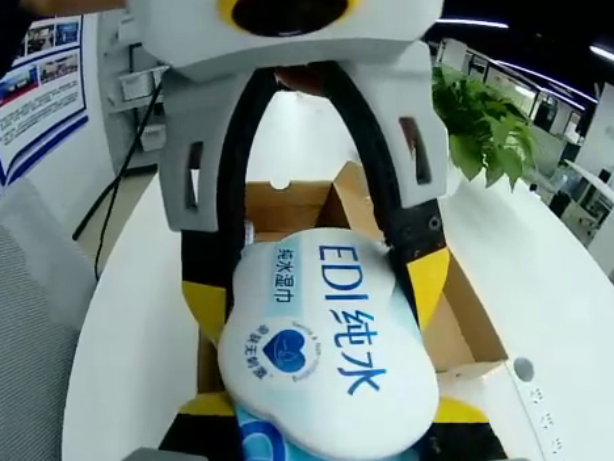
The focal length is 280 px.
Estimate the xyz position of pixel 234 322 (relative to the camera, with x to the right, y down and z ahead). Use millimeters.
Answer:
(-27, 32, 93)

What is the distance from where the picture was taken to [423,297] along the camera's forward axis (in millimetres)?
105

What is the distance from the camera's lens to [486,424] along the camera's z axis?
5.7 centimetres

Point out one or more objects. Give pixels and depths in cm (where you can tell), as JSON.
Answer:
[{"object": "green plant", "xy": [486, 129], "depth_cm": 42.8}, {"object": "pack", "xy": [322, 365], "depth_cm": 7.7}, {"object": "open cardboard box", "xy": [467, 318], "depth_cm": 29.0}, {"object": "round white table", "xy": [571, 426]}]

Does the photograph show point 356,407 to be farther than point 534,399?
No

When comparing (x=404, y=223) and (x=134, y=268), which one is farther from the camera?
(x=134, y=268)

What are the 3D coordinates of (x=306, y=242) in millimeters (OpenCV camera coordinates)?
(0, 5, 126)

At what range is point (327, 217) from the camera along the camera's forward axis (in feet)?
1.309

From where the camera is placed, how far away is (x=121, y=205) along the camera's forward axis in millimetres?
1816

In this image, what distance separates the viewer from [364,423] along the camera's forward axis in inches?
2.43

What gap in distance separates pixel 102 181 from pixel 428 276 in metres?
2.539

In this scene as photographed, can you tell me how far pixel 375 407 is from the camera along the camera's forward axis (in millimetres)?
65

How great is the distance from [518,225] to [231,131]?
0.722m

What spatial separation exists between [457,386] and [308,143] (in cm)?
69.6

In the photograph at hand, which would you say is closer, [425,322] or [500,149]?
[425,322]

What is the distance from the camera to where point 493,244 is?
0.470m

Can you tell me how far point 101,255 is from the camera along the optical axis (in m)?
1.398

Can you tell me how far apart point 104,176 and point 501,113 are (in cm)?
256.5
